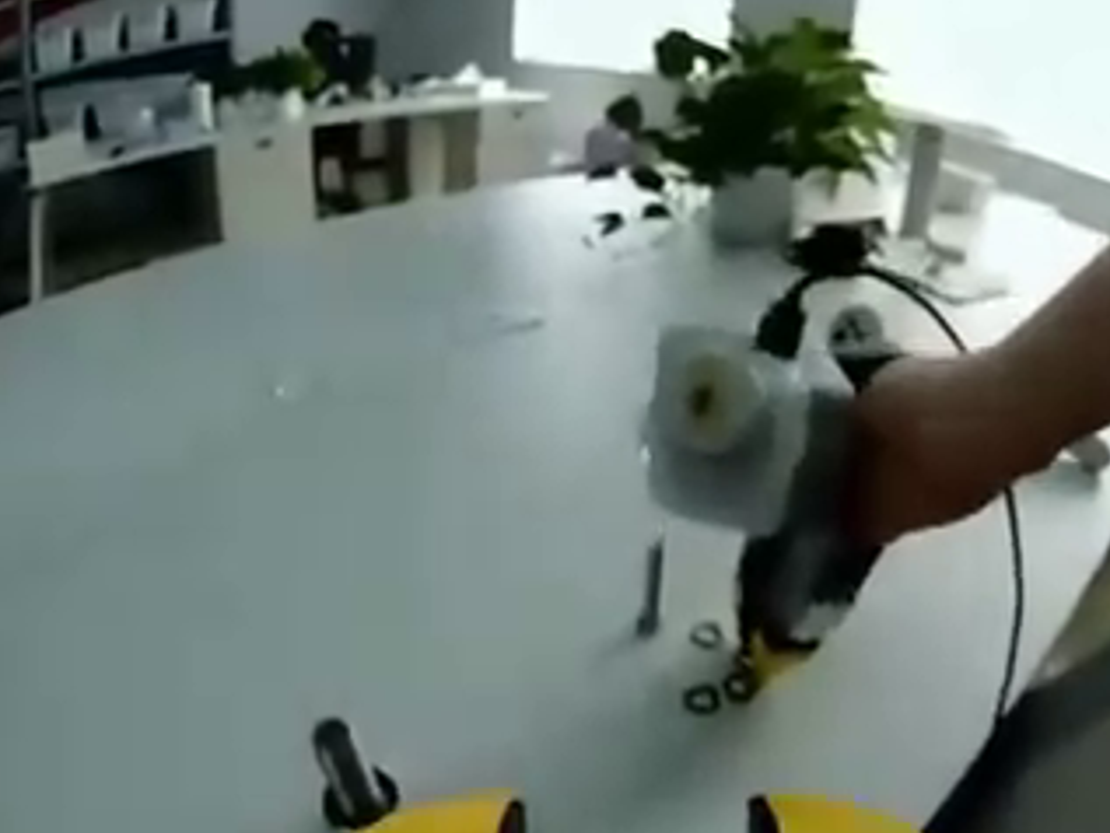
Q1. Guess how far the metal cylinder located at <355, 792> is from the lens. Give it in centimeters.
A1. 26.6 cm

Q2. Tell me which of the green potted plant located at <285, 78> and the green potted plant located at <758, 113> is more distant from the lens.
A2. the green potted plant located at <285, 78>

